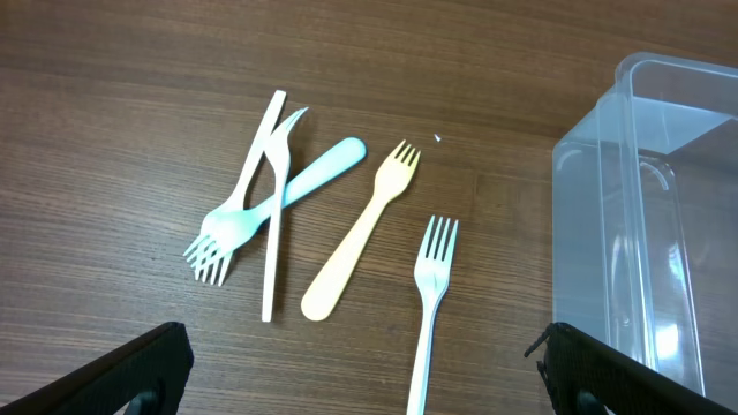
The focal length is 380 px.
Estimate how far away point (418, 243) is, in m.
0.288
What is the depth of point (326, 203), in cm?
29.2
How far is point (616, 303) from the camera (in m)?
0.213
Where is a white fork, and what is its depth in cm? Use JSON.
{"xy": [434, 259], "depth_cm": 28.3}
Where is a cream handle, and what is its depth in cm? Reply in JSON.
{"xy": [321, 297], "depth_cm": 26.6}
